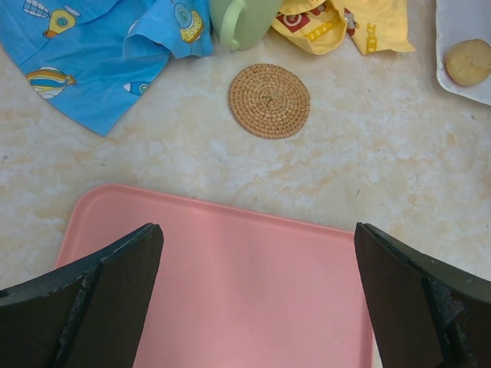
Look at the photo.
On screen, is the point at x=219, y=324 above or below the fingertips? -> below
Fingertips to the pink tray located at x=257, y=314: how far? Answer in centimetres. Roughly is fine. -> 21 cm
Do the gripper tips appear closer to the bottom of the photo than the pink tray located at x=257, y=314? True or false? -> false
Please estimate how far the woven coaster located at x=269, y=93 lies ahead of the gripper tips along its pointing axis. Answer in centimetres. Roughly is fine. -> 26 cm
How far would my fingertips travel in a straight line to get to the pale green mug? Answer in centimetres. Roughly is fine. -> 28 cm
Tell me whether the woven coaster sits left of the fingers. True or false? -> false
